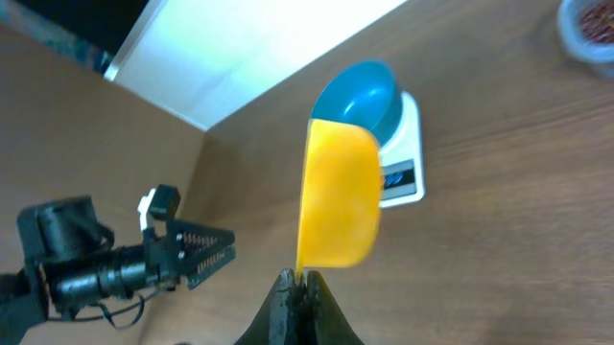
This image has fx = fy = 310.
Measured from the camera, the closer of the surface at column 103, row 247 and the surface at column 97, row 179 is the surface at column 103, row 247.
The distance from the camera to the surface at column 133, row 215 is 985 mm.
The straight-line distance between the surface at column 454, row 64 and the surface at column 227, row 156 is 712 mm.
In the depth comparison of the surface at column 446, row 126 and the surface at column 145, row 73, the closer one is the surface at column 446, row 126.
